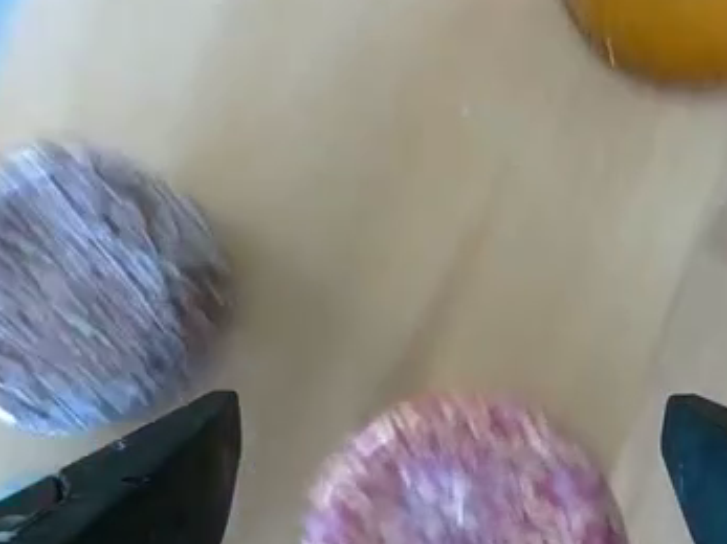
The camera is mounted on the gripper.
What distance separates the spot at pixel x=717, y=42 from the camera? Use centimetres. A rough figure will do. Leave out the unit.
15

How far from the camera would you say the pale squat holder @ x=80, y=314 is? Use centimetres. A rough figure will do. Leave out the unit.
14

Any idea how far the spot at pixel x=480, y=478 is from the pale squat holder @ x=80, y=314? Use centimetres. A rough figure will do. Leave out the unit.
8

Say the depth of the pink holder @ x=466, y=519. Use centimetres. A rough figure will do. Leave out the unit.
12

